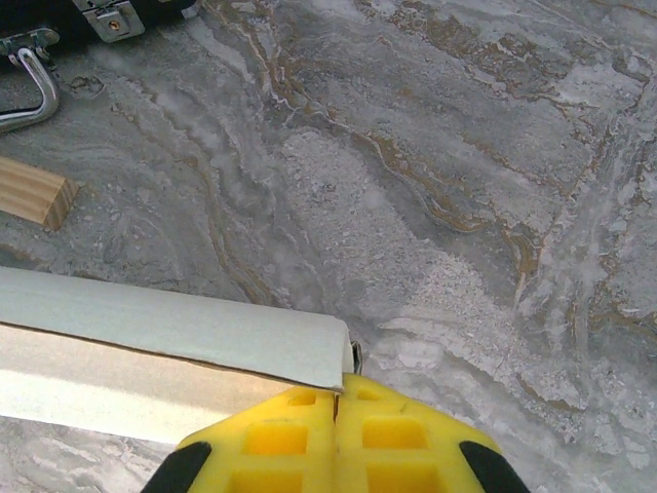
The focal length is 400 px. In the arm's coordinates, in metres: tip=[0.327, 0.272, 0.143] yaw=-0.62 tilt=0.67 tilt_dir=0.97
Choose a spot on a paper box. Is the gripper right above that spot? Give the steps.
Paper box: pixel (156, 365)
Where the gripper would land: (336, 366)
Gap right in the picture: about -0.039 m
Gap up in the picture: about 0.009 m
Picture right, in the arm's axes = (cos(yaw), sin(yaw)) = (cos(-0.62), sin(-0.62)) = (0.814, -0.581)
Picture up, in the arm's axes = (-sin(yaw), cos(yaw)) = (0.581, 0.814)
Move = gap right * picture right + gap up * picture up = -0.039 * (0.814, -0.581) + 0.009 * (0.581, 0.814) = (-0.027, 0.030) m
Target = tip + move = (0.327, 0.272) + (-0.027, 0.030) = (0.300, 0.302) m
Distance to move = sqrt((-0.027)^2 + 0.030^2) = 0.040 m
Lined up (within 0.02 m)? 0.040 >= 0.02, so no
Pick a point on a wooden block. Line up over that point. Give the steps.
Wooden block: pixel (37, 195)
Where the gripper would land: (336, 366)
Gap right in the picture: about -0.168 m
Gap up in the picture: about 0.095 m
Picture right, in the arm's axes = (cos(yaw), sin(yaw)) = (cos(-0.62), sin(-0.62)) = (0.814, -0.581)
Picture up, in the arm's axes = (-sin(yaw), cos(yaw)) = (0.581, 0.814)
Move = gap right * picture right + gap up * picture up = -0.168 * (0.814, -0.581) + 0.095 * (0.581, 0.814) = (-0.082, 0.175) m
Target = tip + move = (0.327, 0.272) + (-0.082, 0.175) = (0.245, 0.447) m
Distance to move = sqrt((-0.082)^2 + 0.175^2) = 0.193 m
Lined up before moving (within 0.02 m)? 0.193 >= 0.02, so no
